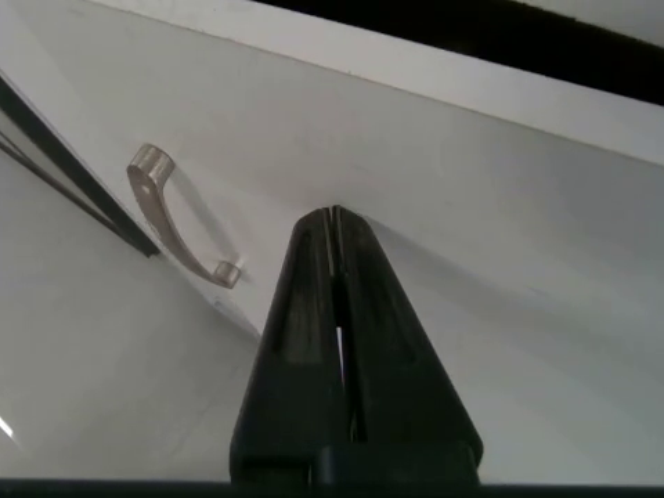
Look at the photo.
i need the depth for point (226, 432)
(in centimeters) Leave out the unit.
83.9
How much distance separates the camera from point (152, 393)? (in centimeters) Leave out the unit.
87.1
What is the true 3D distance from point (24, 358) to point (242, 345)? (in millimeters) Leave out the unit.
477
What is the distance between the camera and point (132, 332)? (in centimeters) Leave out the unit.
91.6
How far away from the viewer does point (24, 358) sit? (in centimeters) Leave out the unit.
91.2
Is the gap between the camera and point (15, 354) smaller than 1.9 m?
yes
